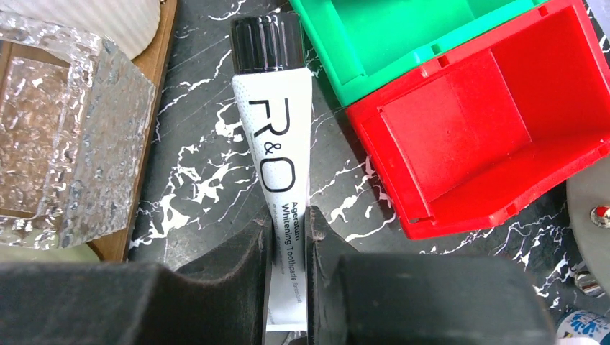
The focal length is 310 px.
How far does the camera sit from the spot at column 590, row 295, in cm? around 30.9 cm
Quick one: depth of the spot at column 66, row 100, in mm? around 139 mm
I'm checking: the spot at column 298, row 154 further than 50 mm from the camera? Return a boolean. true
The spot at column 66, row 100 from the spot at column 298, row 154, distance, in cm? around 11.0 cm
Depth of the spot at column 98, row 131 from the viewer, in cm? around 15.4 cm
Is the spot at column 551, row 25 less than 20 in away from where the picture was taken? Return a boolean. true
